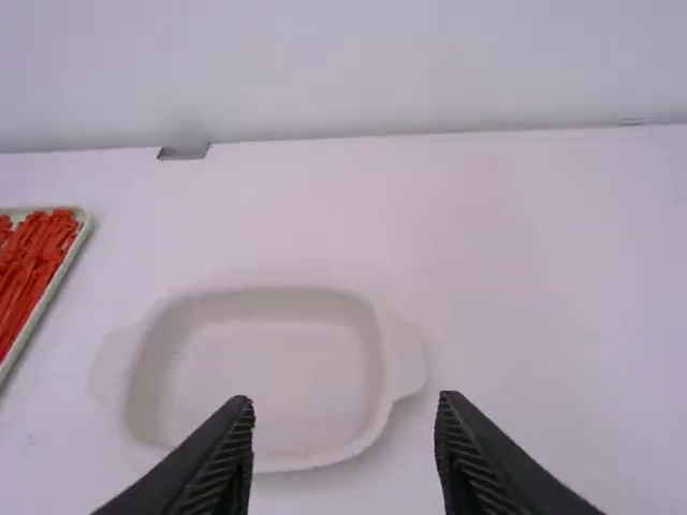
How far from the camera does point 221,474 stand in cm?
7.2

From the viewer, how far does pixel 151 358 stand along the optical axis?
322 millimetres

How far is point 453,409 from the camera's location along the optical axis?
8.2 cm

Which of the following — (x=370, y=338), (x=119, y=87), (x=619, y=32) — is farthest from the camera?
(x=119, y=87)

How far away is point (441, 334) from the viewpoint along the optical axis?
34.8 centimetres

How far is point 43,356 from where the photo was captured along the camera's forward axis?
1.170 ft

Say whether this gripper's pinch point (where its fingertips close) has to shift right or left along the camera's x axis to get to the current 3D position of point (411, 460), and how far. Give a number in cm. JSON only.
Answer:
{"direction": "right", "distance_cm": 4.5}

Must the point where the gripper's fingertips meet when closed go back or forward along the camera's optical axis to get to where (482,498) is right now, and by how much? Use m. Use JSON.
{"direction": "back", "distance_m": 0.029}

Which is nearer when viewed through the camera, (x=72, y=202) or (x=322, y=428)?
(x=322, y=428)

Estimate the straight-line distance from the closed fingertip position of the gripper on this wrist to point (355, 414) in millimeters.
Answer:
221

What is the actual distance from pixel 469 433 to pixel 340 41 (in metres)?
0.487

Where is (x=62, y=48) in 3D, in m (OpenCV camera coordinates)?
(-0.327, -0.248, 0.483)

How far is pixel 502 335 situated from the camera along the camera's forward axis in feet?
1.129

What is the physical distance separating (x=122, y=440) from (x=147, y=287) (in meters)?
0.168

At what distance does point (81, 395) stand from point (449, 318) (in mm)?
305

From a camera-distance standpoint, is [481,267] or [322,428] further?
[481,267]

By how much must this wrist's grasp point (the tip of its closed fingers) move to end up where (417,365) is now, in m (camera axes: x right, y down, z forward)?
(0.049, 0.037, 0.198)

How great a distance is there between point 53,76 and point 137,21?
141 millimetres

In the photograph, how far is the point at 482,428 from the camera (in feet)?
0.239

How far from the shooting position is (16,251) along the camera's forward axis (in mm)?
422

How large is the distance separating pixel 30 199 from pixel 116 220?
5.10 inches

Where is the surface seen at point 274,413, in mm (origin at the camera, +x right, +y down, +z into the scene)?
(-52, 112, 310)

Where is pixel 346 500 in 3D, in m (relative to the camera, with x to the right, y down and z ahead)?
(0.001, 0.155, 0.272)

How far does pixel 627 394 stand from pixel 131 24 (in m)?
0.592

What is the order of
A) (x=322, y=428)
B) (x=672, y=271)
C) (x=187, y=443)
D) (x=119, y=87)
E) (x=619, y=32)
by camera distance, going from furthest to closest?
(x=119, y=87), (x=619, y=32), (x=672, y=271), (x=322, y=428), (x=187, y=443)

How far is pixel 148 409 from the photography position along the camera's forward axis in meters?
0.307

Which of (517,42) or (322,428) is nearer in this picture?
(322,428)
